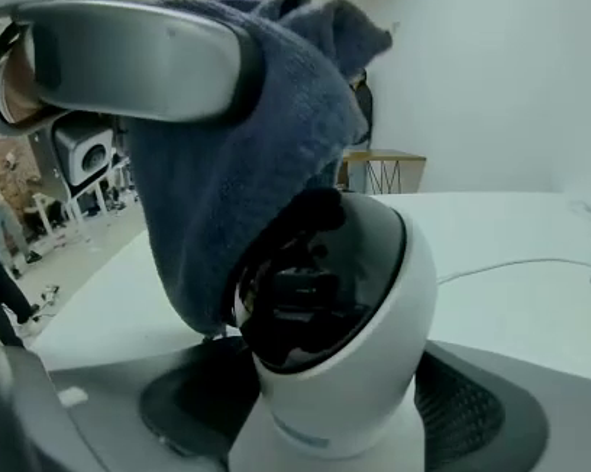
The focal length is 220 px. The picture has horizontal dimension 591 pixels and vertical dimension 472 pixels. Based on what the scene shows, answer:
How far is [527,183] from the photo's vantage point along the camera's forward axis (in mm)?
551

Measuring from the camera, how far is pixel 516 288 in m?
0.15

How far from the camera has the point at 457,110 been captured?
0.89 metres

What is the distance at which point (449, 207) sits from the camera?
0.35 m

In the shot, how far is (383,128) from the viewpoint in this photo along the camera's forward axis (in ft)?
5.98

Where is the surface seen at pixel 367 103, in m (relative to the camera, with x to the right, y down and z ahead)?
(0.683, -1.363, 1.948)

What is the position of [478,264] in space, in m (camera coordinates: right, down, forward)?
(0.203, 0.033, 0.191)

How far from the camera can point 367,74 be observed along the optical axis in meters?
2.00

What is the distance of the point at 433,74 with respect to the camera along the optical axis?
999 mm

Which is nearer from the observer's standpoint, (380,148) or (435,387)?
(435,387)

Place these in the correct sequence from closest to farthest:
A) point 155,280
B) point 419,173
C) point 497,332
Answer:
1. point 497,332
2. point 155,280
3. point 419,173

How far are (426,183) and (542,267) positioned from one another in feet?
4.32

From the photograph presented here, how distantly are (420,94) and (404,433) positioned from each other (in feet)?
5.65

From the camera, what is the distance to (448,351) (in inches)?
2.30

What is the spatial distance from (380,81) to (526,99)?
157.3 centimetres

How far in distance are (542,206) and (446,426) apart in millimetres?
599

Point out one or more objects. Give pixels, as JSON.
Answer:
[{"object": "cloth", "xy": [242, 159]}]
